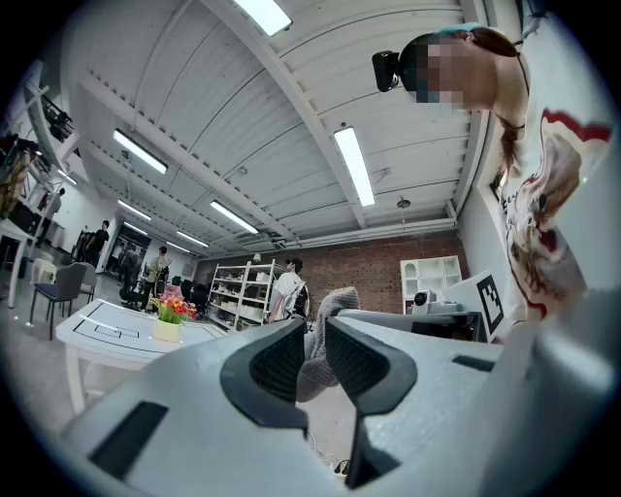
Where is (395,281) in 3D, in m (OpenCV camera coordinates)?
(1.651, 0.686, 2.657)

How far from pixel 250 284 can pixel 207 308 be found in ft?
7.337

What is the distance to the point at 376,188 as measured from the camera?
2328mm

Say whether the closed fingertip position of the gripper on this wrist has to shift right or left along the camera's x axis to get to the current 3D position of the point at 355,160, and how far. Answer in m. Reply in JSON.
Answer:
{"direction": "right", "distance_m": 0.497}

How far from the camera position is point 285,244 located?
4.064 metres

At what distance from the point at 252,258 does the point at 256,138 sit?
412.9 centimetres

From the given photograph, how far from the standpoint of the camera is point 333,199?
274.3cm

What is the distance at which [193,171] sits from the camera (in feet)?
6.586

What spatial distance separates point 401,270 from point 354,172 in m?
1.892

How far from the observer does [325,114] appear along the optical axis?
4.426 ft

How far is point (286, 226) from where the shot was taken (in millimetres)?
3927

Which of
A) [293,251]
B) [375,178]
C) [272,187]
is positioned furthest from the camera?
[293,251]

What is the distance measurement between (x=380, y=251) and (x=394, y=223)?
783 mm

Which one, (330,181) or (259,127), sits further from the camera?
(330,181)

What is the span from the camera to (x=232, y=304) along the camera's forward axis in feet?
12.376

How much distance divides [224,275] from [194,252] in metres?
1.918

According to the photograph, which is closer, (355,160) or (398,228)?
(355,160)

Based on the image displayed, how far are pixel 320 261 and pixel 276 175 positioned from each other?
7.443 ft

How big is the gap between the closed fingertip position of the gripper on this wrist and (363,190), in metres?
2.144

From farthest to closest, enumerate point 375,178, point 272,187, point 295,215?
point 295,215, point 272,187, point 375,178

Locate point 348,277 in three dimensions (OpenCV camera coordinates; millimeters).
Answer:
(812, 681, 3178)

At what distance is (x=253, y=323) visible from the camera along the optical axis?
3.164 meters

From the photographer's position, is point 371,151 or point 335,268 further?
point 335,268

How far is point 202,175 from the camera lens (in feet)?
6.899

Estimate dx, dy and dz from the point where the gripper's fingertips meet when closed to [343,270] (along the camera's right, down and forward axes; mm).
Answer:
(698, 494, 3203)

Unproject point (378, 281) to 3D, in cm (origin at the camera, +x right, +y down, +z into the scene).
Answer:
(136.8, 70.9, 282.8)

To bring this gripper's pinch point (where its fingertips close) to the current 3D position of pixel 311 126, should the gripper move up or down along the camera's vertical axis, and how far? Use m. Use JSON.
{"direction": "up", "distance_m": 1.387}
